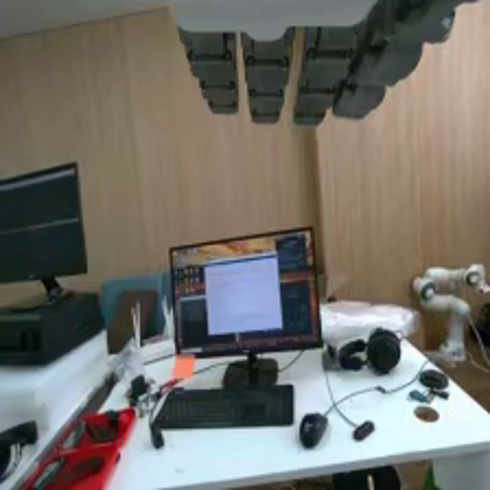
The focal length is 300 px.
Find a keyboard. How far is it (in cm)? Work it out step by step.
Pixel: (224, 405)
Edges: (160, 409), (293, 406)
Size in pixels = √((293 - 160)² + (409 - 406)²) = 133 px
Real size ≈ 43.6 cm
Depth = focal length · real size / size in pixels = 300 · 43.6 / 133 = 98.3 cm
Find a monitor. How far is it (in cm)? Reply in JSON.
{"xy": [246, 294], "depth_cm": 108.5}
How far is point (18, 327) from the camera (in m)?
1.058
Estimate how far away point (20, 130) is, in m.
2.749
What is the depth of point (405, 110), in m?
2.485
